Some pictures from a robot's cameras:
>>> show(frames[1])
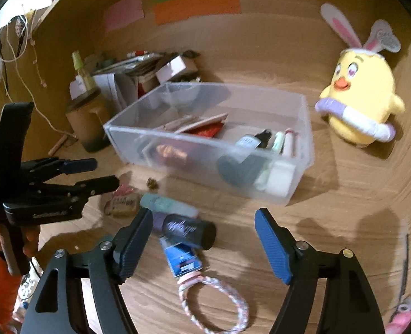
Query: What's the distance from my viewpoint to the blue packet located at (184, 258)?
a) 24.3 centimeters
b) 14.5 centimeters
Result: b
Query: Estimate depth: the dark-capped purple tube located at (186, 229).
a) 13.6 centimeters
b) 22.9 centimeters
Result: a
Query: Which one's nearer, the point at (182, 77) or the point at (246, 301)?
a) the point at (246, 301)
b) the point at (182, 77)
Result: a
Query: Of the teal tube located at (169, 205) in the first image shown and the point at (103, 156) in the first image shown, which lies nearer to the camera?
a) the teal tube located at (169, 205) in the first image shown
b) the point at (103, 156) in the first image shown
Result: a
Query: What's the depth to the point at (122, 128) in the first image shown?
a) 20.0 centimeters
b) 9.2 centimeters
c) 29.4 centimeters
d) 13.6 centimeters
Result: a
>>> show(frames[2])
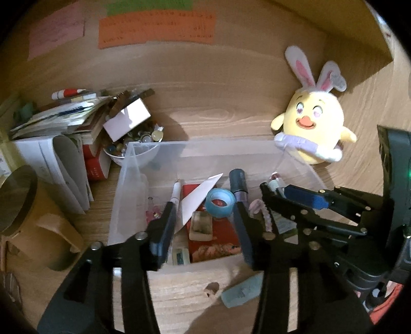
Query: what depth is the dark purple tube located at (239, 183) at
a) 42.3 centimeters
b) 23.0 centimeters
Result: b
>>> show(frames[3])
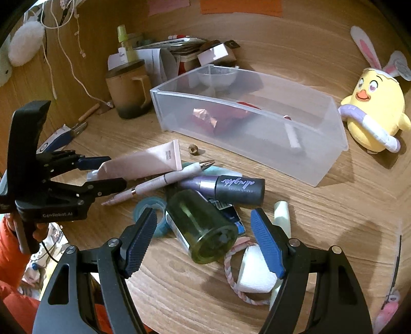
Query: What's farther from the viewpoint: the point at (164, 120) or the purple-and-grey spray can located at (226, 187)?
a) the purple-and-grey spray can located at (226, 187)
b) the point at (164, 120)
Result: b
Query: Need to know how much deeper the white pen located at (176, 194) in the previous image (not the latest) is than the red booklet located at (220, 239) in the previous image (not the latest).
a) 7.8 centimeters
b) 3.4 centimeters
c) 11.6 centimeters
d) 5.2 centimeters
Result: d
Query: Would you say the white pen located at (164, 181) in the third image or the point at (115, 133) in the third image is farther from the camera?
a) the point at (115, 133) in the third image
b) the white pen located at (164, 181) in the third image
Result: a
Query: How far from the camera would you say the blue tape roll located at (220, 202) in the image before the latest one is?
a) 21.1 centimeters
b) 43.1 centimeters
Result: a
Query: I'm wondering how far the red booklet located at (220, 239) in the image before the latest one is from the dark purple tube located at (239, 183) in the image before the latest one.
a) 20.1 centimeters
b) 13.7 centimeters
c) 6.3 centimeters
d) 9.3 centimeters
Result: d
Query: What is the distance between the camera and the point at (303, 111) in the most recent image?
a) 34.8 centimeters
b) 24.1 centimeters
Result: b
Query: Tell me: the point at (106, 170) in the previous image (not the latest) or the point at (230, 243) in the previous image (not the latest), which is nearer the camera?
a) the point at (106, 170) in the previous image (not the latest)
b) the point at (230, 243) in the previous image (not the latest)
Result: b
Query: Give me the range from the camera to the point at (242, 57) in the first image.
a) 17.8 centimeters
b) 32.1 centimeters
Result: b
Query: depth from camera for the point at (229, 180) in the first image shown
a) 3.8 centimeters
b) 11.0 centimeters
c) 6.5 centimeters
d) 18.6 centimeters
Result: d
